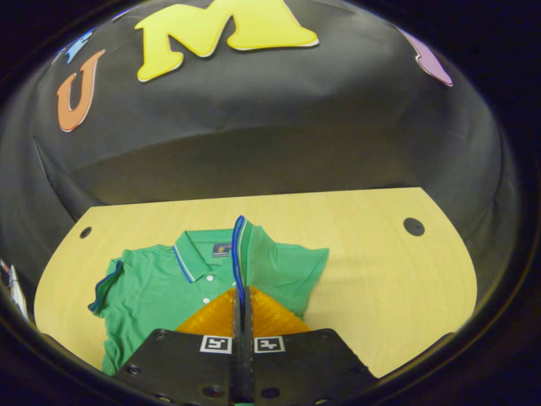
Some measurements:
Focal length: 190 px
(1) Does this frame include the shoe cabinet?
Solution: no
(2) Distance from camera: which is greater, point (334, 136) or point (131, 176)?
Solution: point (131, 176)
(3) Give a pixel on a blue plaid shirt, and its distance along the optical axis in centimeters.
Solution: not in this picture
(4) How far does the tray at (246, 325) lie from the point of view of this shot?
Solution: no tray in view
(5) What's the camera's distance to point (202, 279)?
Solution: around 24.0 centimetres
